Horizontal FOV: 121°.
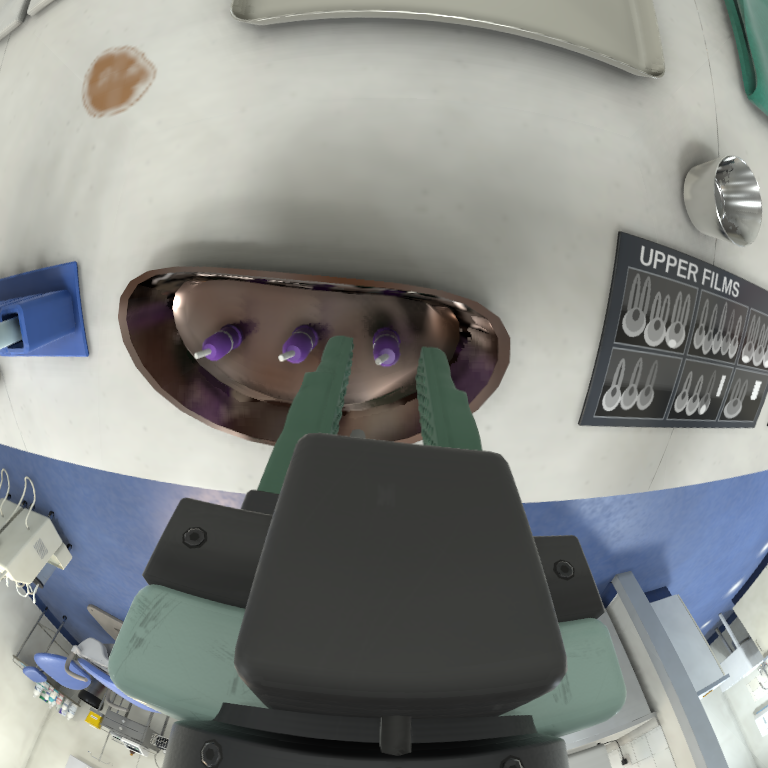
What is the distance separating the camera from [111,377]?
21.2 cm

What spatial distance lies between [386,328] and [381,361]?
0.117 feet

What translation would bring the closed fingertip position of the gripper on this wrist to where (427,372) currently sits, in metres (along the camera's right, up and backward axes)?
(0.016, -0.008, 0.026)

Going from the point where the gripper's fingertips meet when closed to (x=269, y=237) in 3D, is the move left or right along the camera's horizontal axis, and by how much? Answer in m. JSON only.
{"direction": "left", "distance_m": 0.063}

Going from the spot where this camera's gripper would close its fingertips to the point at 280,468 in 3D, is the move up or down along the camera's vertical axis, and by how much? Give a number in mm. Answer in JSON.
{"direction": "down", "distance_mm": 33}

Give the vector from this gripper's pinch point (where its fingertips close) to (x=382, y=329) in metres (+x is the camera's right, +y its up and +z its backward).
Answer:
(-0.002, 0.017, -0.025)

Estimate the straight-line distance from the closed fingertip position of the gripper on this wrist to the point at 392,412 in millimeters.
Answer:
47

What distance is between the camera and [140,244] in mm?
179

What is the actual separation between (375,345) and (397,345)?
0.011 meters

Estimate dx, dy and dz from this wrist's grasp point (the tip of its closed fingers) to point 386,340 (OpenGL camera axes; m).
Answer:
(0.000, 0.009, -0.006)

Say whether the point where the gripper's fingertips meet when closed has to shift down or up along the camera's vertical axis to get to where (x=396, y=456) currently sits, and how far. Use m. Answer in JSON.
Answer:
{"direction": "down", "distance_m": 0.022}

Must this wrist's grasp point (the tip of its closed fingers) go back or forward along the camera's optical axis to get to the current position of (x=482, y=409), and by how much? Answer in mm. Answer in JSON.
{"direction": "forward", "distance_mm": 52}

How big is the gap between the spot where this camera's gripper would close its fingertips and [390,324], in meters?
0.036

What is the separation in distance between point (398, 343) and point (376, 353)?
0.017 meters

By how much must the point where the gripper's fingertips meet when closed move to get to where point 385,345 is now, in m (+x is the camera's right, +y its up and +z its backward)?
(0.000, 0.006, -0.003)

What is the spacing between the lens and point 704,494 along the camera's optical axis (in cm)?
143.9

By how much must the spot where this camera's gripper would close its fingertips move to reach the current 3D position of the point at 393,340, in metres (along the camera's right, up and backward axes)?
(0.004, 0.009, -0.010)

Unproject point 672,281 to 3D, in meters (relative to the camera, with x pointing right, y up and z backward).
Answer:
(0.191, 0.068, -0.182)

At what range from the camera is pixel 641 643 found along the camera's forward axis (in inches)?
48.99

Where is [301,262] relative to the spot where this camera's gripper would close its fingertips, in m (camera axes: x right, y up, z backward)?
(-0.045, 0.054, -0.019)
